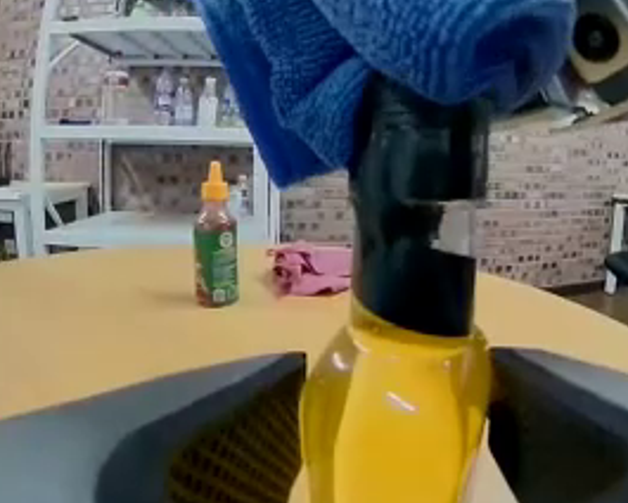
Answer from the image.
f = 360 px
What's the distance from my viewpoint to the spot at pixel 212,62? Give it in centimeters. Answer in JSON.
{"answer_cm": 178.9}
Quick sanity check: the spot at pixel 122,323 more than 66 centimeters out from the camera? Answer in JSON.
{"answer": false}
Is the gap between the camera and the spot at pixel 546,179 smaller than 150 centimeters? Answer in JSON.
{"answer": false}
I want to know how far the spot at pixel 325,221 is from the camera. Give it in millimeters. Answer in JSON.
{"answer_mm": 2034}
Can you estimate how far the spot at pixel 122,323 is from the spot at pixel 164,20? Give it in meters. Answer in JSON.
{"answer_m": 1.280}
